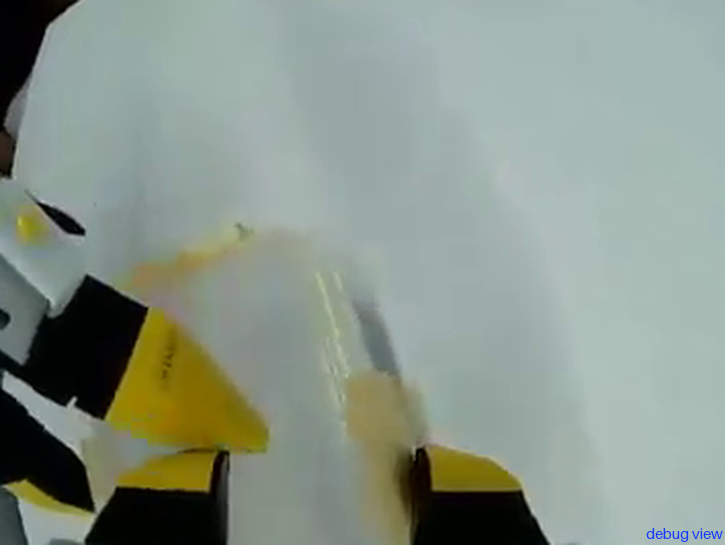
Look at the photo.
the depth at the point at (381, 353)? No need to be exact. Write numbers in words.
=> twenty centimetres
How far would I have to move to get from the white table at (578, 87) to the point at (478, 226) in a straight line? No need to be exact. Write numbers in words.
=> eleven centimetres
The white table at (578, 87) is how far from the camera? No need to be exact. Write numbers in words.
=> twenty-one centimetres
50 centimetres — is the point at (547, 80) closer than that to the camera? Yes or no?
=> yes
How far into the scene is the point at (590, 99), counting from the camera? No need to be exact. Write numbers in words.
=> twenty-one centimetres
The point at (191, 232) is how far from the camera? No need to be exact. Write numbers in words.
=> twenty-four centimetres
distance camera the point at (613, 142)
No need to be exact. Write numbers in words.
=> twenty centimetres
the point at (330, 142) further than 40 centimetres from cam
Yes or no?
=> no
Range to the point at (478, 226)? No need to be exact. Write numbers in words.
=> twenty centimetres
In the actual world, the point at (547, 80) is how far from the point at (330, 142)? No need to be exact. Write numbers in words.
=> thirteen centimetres
